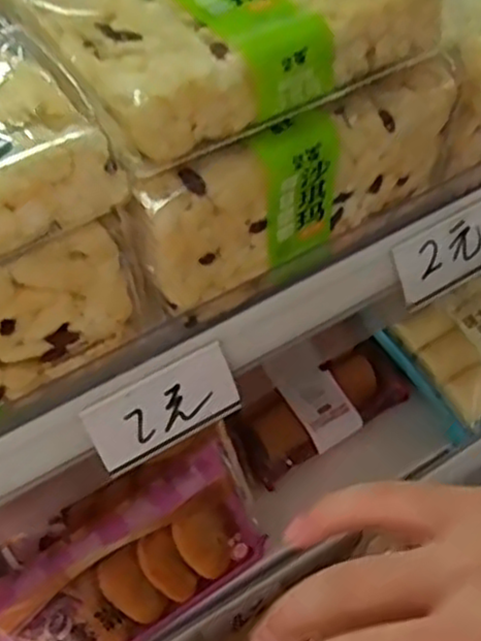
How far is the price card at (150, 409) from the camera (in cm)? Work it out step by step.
Edges: (93, 446), (231, 372)
True size ~ 7.1 cm
Size in pixels = sqrt((231 - 93)**2 + (446 - 372)**2) = 157 px
Focal length ~ 750 px
Depth = focal length * true size / size in pixels = 750 * 7.1 / 157 = 33.9 cm
